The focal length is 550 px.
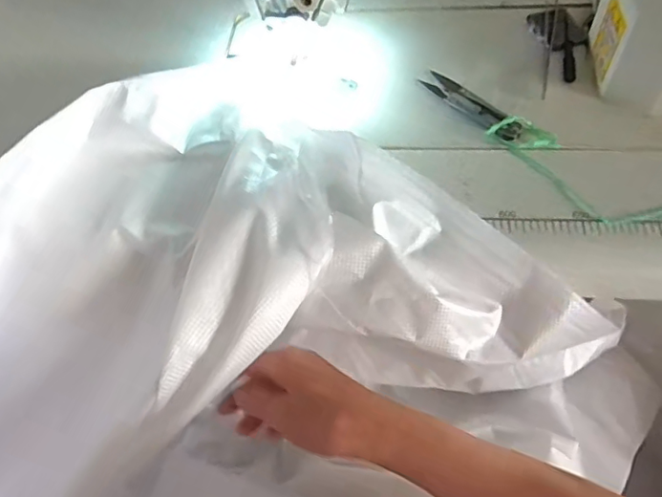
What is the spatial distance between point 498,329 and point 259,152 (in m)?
0.213

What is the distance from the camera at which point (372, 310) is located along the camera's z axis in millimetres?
376

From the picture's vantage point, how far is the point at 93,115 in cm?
41.2

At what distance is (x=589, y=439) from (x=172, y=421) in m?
0.416

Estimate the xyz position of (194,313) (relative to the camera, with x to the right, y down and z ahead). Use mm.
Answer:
(-89, 43, 357)

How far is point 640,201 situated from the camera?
380 mm

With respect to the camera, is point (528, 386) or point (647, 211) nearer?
point (647, 211)

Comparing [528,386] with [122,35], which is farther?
[122,35]

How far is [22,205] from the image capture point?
0.389 meters

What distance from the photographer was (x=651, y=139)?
41.1 cm

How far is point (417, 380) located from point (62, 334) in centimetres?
27.7

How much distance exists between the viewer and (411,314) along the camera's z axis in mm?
373

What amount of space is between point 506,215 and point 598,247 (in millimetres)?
63

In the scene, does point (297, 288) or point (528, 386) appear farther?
point (528, 386)

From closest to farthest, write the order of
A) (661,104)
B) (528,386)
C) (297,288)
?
(297,288)
(661,104)
(528,386)

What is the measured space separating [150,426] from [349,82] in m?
0.310

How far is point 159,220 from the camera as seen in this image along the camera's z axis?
1.318 ft

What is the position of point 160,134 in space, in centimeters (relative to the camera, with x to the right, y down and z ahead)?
(-13.3, -8.9, 43.0)

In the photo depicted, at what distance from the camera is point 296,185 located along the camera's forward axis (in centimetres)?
37.5

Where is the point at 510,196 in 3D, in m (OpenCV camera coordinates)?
(0.129, -0.037, 0.394)

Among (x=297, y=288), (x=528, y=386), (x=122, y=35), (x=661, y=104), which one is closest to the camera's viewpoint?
(x=297, y=288)

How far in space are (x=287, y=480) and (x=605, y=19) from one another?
438mm

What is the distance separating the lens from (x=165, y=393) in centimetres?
35.9
